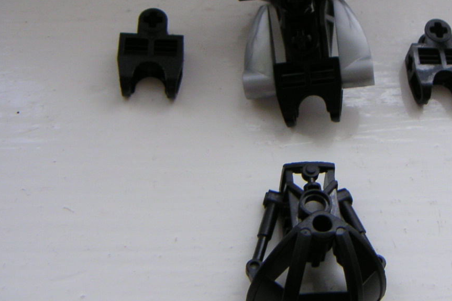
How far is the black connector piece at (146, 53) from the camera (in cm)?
19.3
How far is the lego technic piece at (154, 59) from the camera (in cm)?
19.3
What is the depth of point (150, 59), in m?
0.189
